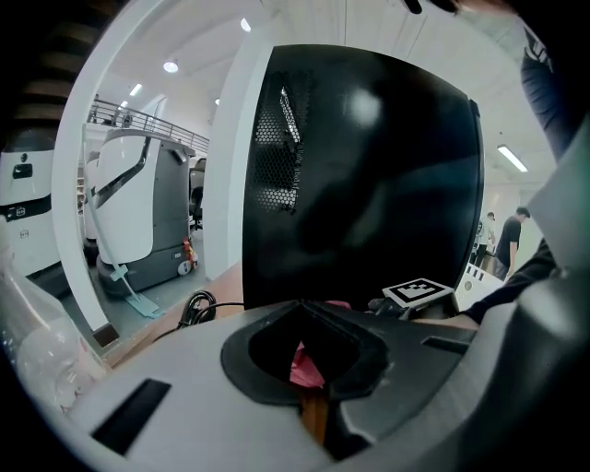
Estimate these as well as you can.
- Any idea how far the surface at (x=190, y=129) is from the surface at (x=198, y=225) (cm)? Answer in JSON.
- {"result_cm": 621.6}
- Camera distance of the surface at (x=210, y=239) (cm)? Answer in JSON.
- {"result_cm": 93.5}
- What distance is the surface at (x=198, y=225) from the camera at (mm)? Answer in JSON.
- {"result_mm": 1927}
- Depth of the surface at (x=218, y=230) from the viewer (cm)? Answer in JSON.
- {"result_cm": 90.1}
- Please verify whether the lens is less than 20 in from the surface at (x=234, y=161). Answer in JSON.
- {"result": false}
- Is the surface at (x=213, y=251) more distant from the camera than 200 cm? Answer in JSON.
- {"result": false}
